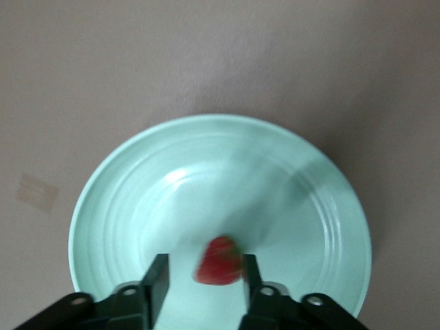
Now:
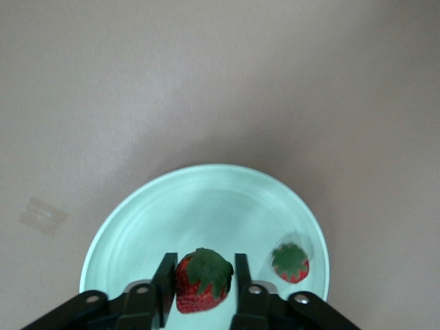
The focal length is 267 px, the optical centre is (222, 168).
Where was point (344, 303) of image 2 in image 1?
[402, 288]
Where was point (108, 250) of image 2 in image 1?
[96, 225]
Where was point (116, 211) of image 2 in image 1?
[94, 182]
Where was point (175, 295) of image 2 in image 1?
on the gripper
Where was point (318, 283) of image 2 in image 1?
[358, 263]
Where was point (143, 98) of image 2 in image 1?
[114, 47]
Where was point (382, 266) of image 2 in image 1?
out of view
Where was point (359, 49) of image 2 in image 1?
out of view
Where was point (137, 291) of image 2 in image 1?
on the gripper
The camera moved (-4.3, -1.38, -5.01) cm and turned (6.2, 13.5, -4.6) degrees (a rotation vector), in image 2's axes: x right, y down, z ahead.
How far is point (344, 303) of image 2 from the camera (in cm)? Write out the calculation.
Match in image 1: (402, 288)
Lens distortion: small
With the camera's turn undone = (402, 288) rotated by (-6.2, -13.5, 4.6) degrees = (319, 319)
Parallax in x = 319 − 344 = -25 px
Pixels from centre = 319 − 222 = 97 px
Depth = (focal length × move right − pixels from centre × move ahead) / parallax = (267 × (-4.3) − 97 × (-5.01)) / (-25) = (-1148.1 − (-485.97)) / (-25) = -662.13 / (-25) = 26.5 cm
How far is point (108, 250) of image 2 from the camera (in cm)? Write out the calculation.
Match in image 1: (96, 225)
Lens distortion: small
With the camera's turn undone = (96, 225) rotated by (-6.2, -13.5, 4.6) degrees = (-5, 253)
Parallax in x = -5 − 108 = -113 px
Pixels from centre = -5 − 222 = -227 px
Depth = (focal length × move right − pixels from centre × move ahead) / parallax = (267 × (-4.3) − (-227) × (-5.01)) / (-113) = (-1148.1 − 1137.27) / (-113) = -2285.37 / (-113) = 20.2 cm
